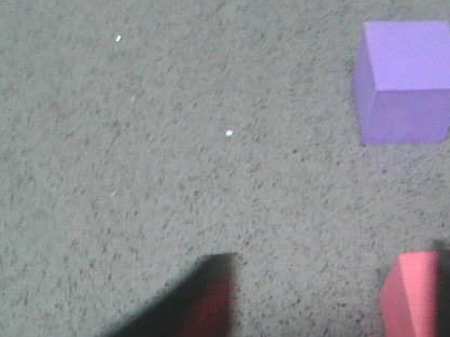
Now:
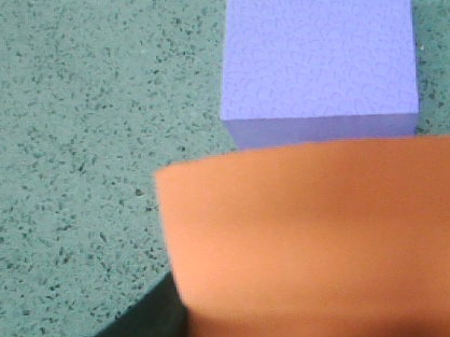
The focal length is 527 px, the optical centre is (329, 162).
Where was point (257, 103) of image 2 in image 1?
[392, 84]
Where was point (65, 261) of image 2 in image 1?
[259, 186]
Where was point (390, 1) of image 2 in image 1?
[444, 43]
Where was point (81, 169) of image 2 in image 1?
[257, 140]
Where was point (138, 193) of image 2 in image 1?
[294, 152]
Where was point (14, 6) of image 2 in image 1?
[194, 54]
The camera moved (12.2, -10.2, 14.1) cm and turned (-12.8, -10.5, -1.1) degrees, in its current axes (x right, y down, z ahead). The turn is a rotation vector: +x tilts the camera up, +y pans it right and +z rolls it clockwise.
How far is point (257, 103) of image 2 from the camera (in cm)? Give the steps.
Match in image 1: (392, 84)
Lens distortion: small
With the camera's turn undone = (392, 84) rotated by (12.8, 10.5, 1.1) degrees = (504, -47)
Parallax in x = 504 - 257 = 247 px
Pixels from centre = 504 - 329 = 175 px
Depth = (focal length · move right - pixels from centre · move ahead) / parallax = (527 · 12.2 - 175 · 14.1) / 247 = (6429.4 - 2467.5) / 247 = 3961.9 / 247 = 16.0 cm
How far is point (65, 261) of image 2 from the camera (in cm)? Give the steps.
Match in image 1: (259, 186)
Lens distortion: small
With the camera's turn undone = (259, 186) rotated by (12.8, 10.5, 1.1) degrees = (357, 67)
Parallax in x = 357 - 65 = 292 px
Pixels from centre = 357 - 329 = 28 px
Depth = (focal length · move right - pixels from centre · move ahead) / parallax = (527 · 12.2 - 28 · 14.1) / 292 = (6429.4 - 394.8) / 292 = 6034.6 / 292 = 20.7 cm
